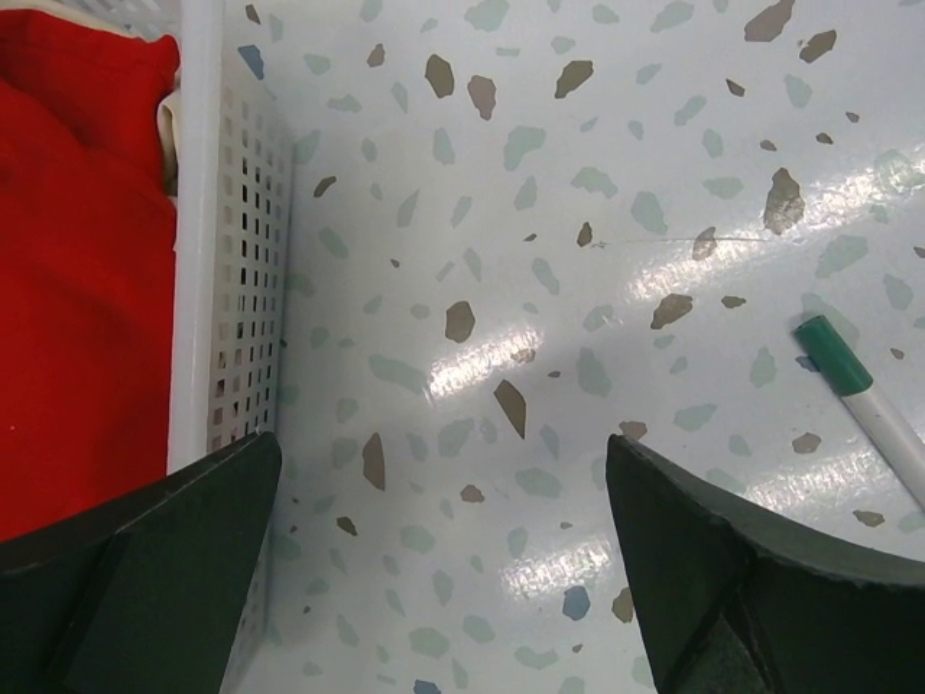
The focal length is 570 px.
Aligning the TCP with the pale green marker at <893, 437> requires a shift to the right.
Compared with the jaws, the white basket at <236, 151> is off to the left.
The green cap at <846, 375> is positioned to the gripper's right.
